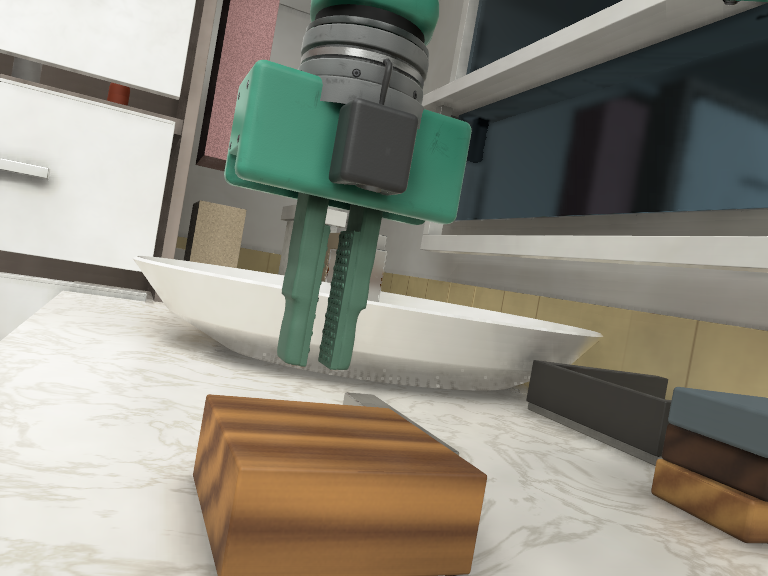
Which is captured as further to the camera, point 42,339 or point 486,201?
point 486,201

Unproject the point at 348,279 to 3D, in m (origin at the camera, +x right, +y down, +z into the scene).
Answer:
(-0.018, -0.004, 0.293)

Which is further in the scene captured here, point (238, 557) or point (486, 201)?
point (486, 201)

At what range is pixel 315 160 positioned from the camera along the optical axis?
0.27 metres

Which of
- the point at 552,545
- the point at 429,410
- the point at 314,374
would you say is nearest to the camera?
the point at 552,545

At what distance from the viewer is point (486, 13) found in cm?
186.4

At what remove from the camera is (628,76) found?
1.26 m

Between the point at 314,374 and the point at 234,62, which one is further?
the point at 234,62

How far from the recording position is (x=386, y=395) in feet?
2.64

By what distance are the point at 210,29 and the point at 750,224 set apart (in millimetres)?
1279

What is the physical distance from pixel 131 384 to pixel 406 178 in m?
0.48

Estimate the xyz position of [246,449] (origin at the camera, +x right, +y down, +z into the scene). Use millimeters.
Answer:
(-71, 83, 304)

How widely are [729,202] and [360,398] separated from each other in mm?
804

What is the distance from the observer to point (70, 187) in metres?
1.35

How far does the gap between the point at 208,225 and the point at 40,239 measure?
0.43 meters

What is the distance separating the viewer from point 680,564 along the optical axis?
0.40 meters

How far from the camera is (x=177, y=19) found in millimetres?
1410

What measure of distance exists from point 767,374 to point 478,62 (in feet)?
4.16

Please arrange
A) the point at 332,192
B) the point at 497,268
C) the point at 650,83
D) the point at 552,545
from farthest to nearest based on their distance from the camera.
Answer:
the point at 497,268
the point at 650,83
the point at 552,545
the point at 332,192

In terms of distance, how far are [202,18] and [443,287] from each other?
3.597ft

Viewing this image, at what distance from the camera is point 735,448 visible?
490 mm

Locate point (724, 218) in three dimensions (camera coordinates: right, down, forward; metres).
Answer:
(0.640, -0.131, 1.113)

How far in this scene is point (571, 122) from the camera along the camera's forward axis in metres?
1.41
